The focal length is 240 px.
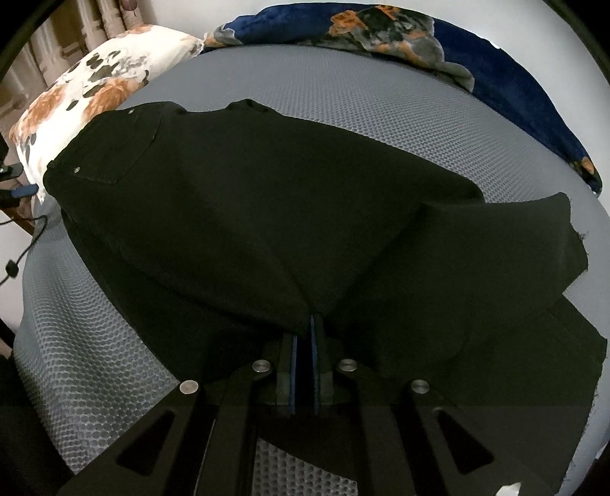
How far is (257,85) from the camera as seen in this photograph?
0.835 feet

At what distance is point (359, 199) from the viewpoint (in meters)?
0.136

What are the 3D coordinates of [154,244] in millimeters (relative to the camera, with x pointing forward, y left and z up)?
(124, 91, 9)

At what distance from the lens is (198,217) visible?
129 mm

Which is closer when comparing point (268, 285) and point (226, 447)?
point (226, 447)

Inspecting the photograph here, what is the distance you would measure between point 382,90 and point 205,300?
0.312 m

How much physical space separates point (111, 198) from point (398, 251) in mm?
218

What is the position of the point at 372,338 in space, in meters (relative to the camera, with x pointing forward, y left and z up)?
(0.104, -0.033, -0.037)

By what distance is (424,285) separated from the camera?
0.110 m

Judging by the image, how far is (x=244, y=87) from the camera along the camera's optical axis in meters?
0.254

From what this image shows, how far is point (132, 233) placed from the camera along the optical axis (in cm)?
12.8

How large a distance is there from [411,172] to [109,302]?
0.248 metres

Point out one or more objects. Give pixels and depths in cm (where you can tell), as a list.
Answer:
- floral pillow [95, 87]
- dark blue floral blanket [476, 65]
- black denim pants [267, 198]: 13.9 cm
- grey textured mattress cover [343, 95]: 22.8 cm

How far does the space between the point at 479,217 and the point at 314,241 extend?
4.39 inches

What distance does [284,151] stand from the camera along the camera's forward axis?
15.6 cm

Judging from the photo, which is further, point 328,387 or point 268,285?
point 268,285

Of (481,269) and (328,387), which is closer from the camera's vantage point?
(328,387)

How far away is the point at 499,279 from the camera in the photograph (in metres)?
0.104
